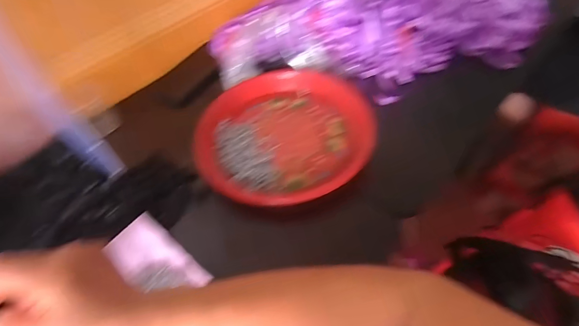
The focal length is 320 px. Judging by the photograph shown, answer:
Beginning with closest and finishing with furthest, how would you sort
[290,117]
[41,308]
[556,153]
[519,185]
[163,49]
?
[41,308] → [290,117] → [163,49] → [556,153] → [519,185]

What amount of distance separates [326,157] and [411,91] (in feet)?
2.66

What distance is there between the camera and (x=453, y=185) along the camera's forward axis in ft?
3.67

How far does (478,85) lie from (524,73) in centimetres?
12.7

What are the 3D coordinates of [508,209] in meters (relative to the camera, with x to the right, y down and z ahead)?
(0.704, 0.149, 1.032)

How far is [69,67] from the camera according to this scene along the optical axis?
498mm

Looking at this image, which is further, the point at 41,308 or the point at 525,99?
the point at 525,99

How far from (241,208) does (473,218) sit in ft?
3.26

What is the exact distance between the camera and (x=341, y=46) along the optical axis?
527 millimetres

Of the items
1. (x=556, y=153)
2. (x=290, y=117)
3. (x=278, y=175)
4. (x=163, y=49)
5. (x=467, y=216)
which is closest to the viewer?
(x=278, y=175)

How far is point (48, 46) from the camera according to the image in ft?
1.63

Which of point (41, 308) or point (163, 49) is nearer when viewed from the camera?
point (41, 308)

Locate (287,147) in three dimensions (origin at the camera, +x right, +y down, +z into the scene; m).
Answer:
(-0.003, -0.022, 0.453)

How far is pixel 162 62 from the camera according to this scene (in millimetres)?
581

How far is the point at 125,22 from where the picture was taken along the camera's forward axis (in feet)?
1.92

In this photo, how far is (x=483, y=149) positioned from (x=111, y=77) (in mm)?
1066

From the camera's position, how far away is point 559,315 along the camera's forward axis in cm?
50.4

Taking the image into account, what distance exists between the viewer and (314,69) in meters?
0.52

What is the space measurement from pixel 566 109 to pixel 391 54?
62.0 centimetres

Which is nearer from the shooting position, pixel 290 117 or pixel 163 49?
pixel 290 117

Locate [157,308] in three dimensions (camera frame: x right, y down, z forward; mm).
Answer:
(-100, 110, 244)

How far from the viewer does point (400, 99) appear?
113.3 centimetres

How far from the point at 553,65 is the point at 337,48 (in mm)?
648
